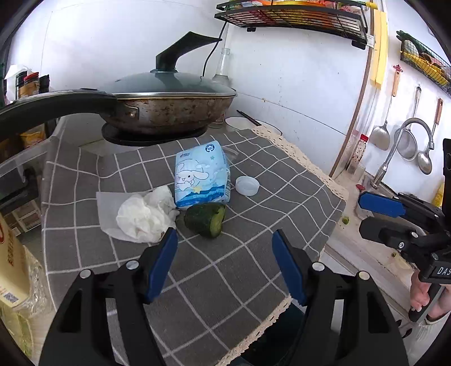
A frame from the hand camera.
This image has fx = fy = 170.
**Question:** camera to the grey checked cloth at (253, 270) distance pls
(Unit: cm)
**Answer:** Roughly 12.8 cm.

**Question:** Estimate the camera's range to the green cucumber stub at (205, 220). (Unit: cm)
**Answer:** Roughly 14.0 cm.

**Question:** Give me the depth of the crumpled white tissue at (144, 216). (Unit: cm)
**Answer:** Roughly 14.0 cm.

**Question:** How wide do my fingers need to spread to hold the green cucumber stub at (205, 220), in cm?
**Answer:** Roughly 3.4 cm.

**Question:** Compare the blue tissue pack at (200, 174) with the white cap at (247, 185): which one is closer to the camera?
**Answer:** The blue tissue pack.

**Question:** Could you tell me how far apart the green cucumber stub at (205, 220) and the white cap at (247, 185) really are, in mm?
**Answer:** Roughly 96 mm.

